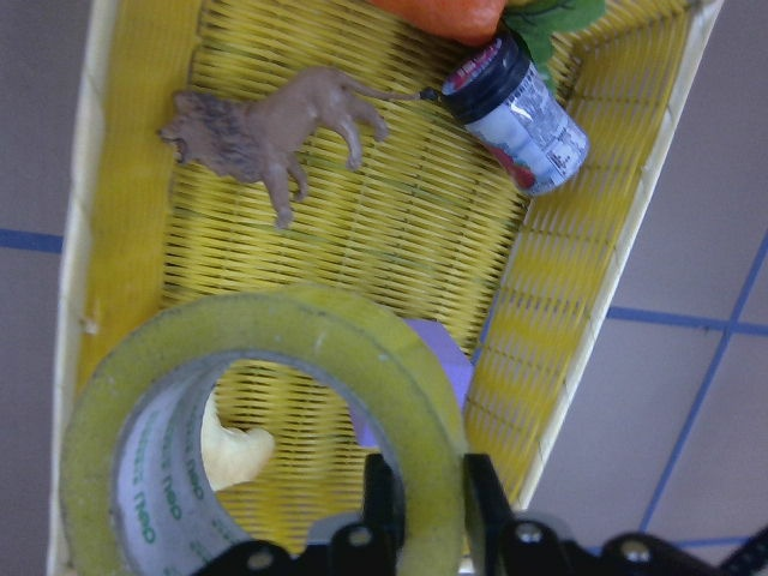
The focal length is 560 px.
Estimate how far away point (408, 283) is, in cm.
36.7
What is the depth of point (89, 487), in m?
0.155
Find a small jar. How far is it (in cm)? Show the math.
Location: (497, 95)
Edges: (470, 58), (562, 181)
Size in the image = √((562 − 470)² + (181 − 58)²) = 154 px
Physical size ≈ 8.8 cm
Depth = focal length × physical size / size in the image = 560 × 8.8 / 154 = 32.0 cm
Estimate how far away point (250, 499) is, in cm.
35.2
